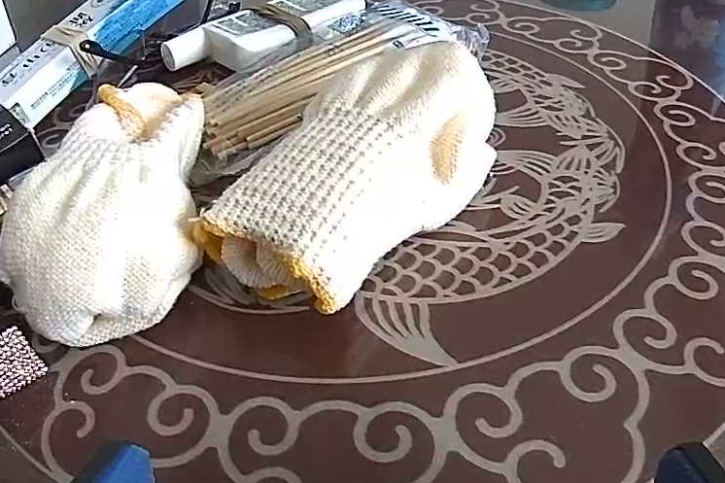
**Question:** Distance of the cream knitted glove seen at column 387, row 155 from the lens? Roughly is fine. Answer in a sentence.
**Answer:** The cream knitted glove seen at column 387, row 155 has a depth from the camera of 17 cm.

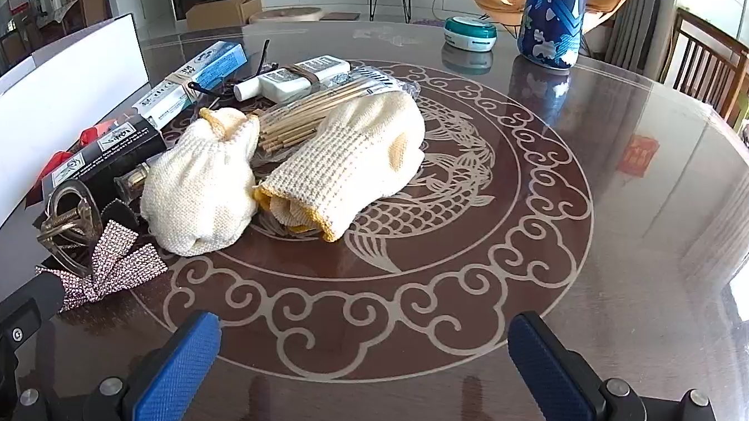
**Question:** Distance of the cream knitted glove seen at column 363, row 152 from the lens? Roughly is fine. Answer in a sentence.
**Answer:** The cream knitted glove seen at column 363, row 152 has a depth from the camera of 18 cm.

